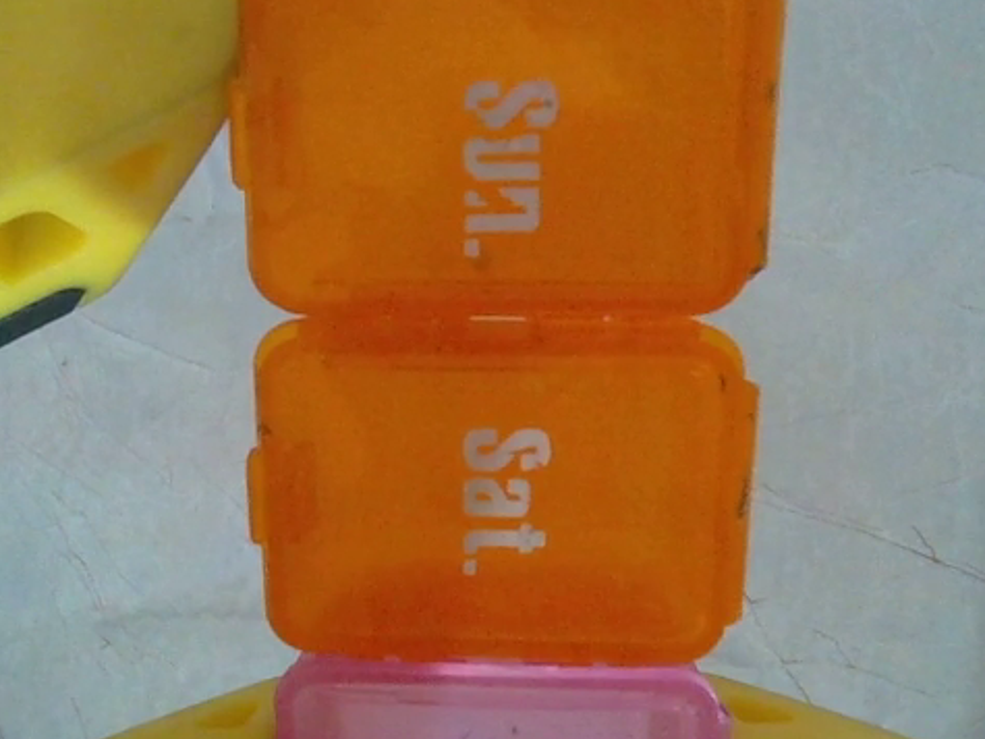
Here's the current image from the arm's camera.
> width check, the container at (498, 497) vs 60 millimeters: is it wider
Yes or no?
no
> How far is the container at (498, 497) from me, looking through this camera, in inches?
Approximately 2.5 inches.
